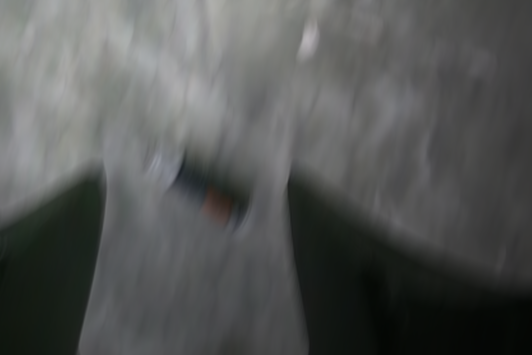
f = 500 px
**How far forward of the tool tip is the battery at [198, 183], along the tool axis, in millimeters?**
Around 12 mm

